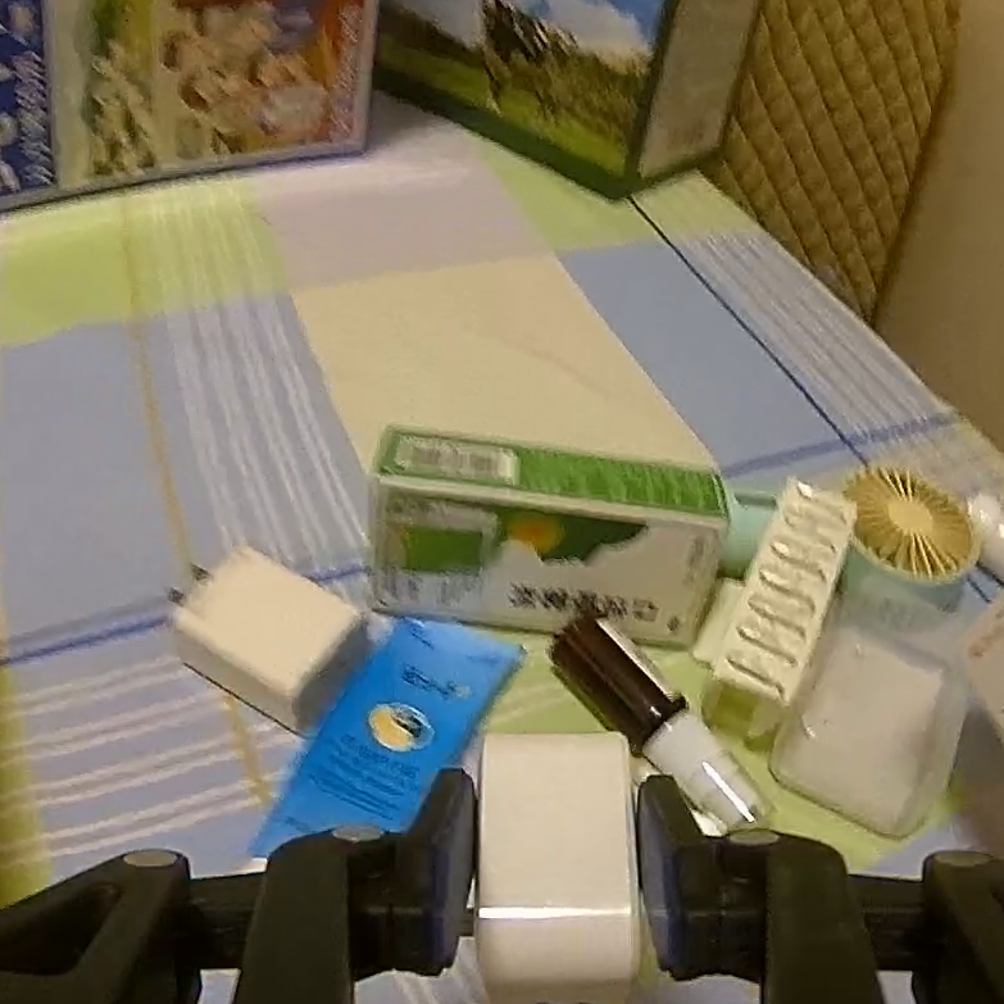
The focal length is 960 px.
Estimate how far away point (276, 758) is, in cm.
27.2
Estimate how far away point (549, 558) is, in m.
0.304
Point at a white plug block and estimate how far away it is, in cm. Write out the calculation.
Pixel: (253, 628)
Edges: (229, 694), (304, 579)
Size in the image = √((304 − 229)² + (694 − 579)²) = 137 px
Physical size ≈ 4.2 cm
Distance from the camera = focal length × physical size ÷ size in the image = 960 × 4.2 ÷ 137 = 29.4 cm
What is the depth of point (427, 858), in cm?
10.8
